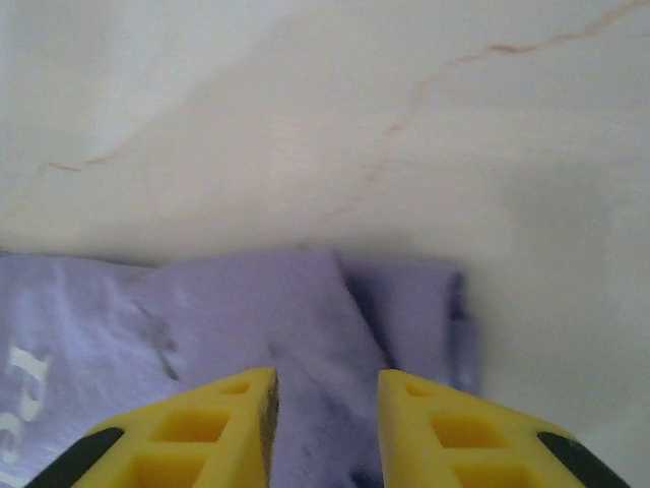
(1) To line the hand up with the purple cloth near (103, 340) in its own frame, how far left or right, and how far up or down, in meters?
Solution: Left by 0.127 meters, down by 0.077 meters
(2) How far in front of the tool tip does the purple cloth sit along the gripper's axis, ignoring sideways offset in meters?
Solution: 0.105 meters
